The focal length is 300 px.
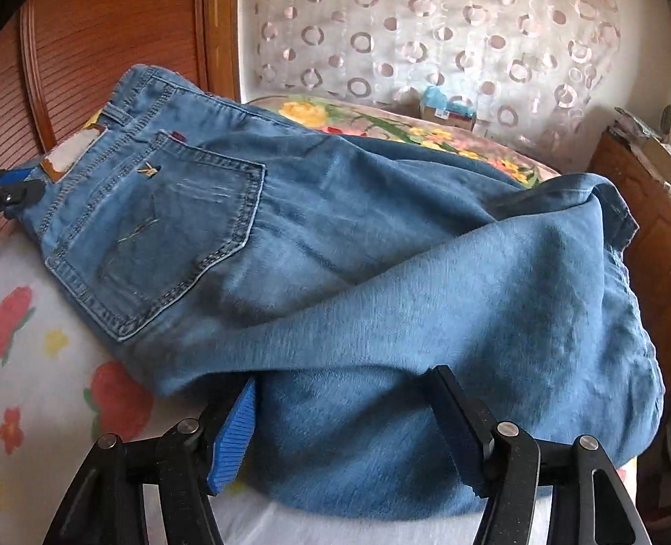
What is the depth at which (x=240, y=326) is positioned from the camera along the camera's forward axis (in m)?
0.108

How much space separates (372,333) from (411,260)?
35 millimetres

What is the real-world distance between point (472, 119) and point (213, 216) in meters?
1.722

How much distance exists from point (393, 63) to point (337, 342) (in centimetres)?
191.6

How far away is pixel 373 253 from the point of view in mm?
139

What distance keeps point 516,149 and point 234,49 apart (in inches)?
78.27

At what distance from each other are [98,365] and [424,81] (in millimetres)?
1939

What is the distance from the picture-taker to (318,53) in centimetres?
155.0

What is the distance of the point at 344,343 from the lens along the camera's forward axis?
9.3 centimetres

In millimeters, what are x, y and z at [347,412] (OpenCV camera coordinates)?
(4, 47, 95)

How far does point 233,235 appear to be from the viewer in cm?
13.9

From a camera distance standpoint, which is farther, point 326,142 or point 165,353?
point 326,142

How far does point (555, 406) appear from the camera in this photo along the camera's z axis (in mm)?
91

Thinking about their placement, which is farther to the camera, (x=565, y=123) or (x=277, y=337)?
(x=565, y=123)

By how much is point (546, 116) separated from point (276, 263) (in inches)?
76.64

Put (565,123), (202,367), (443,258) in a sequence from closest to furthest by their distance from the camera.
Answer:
(202,367), (443,258), (565,123)

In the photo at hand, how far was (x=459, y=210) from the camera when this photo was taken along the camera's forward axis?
16.0cm

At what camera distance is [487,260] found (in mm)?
118

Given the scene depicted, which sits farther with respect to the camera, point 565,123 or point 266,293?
point 565,123

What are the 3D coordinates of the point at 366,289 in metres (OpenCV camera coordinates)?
(0.011, 0.006, 0.104)

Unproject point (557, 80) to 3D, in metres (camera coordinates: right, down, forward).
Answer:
(1.236, -1.128, 1.085)

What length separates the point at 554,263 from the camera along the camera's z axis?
11.8cm

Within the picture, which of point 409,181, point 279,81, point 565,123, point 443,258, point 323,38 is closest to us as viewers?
point 443,258
